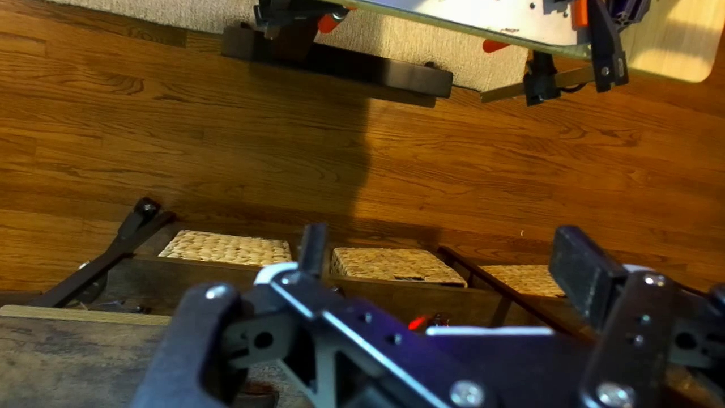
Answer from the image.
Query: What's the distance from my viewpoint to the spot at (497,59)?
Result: Around 135 centimetres.
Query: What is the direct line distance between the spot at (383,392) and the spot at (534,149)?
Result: My estimate is 153 centimetres.
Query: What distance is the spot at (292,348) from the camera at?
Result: It's about 12 centimetres away.
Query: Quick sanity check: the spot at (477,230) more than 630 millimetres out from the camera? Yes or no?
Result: yes
